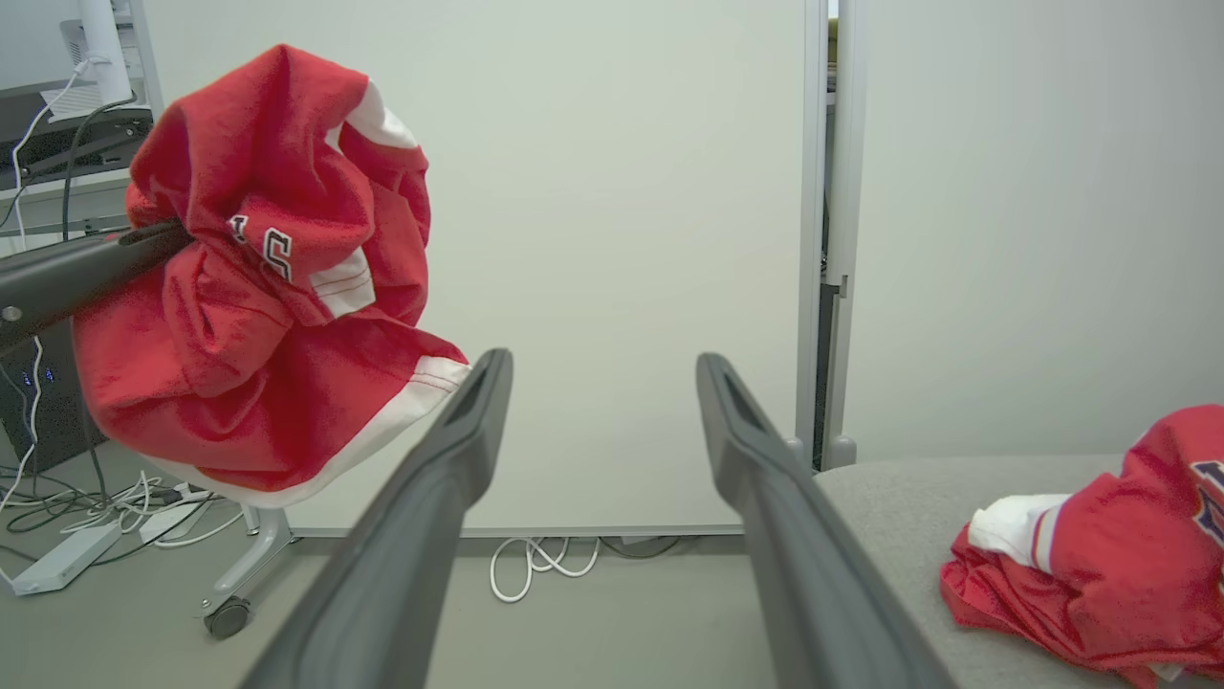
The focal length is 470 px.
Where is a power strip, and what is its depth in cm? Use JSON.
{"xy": [180, 513], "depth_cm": 108.8}
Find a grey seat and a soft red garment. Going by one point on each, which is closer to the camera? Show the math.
Grey seat: pixel (907, 500), depth: about 41.8 cm
Soft red garment: pixel (261, 365), depth: about 17.9 cm
Comparison: 17.9 < 41.8
Closer: soft red garment
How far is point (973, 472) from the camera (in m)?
0.450
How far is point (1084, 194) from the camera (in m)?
0.615
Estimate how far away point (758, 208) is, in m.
0.673
